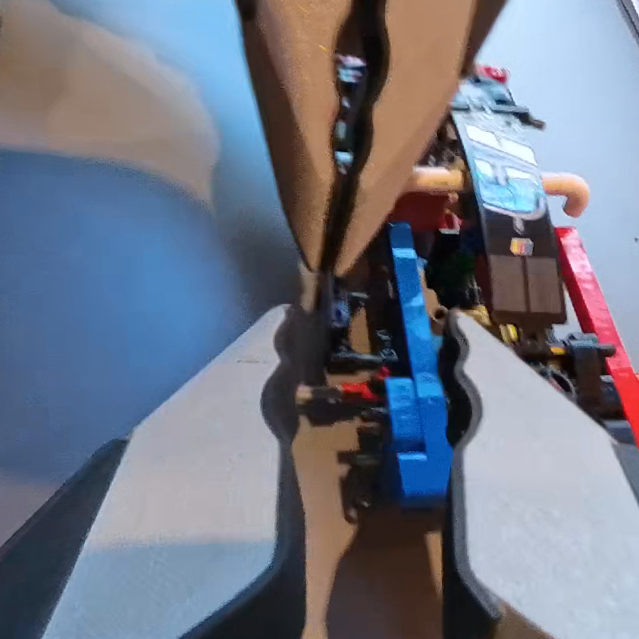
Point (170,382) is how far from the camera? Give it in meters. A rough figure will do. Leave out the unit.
0.22
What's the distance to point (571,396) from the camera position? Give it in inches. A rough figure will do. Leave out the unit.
6
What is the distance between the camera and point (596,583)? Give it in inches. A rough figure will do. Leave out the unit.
3
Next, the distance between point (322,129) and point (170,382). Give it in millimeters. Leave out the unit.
107
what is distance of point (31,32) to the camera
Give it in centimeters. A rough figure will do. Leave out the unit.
34
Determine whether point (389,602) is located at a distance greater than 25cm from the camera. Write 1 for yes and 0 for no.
0
